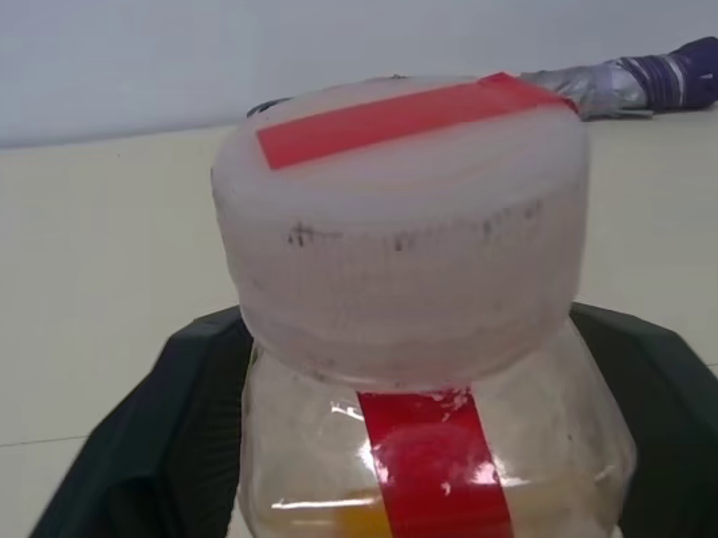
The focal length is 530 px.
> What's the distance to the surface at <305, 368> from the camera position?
Close to 68 mm.
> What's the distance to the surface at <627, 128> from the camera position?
Close to 427 mm.
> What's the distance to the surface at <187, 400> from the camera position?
Close to 65 mm.
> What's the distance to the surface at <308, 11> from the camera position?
Close to 468 mm.
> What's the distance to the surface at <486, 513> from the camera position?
Close to 61 mm.
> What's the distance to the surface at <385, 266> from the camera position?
Close to 61 mm.
